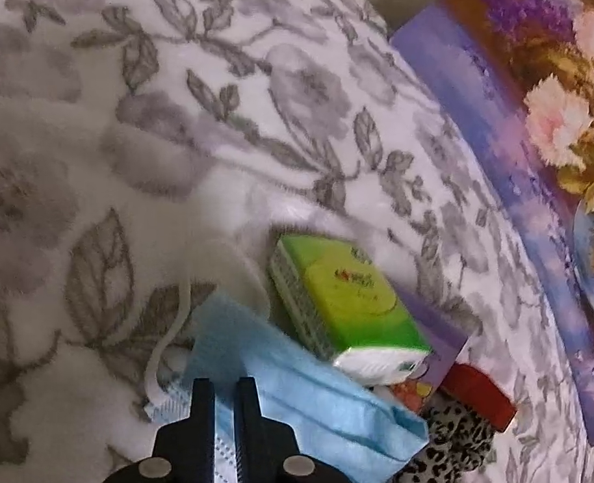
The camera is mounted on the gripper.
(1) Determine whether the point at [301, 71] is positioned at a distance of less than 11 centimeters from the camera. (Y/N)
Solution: N
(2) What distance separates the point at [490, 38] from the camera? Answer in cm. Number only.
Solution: 29.5
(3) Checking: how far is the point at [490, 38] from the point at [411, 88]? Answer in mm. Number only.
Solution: 96
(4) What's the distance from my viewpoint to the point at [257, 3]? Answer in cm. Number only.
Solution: 24.5
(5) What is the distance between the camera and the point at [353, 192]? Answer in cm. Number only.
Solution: 22.4
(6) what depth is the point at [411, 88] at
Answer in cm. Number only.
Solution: 32.2
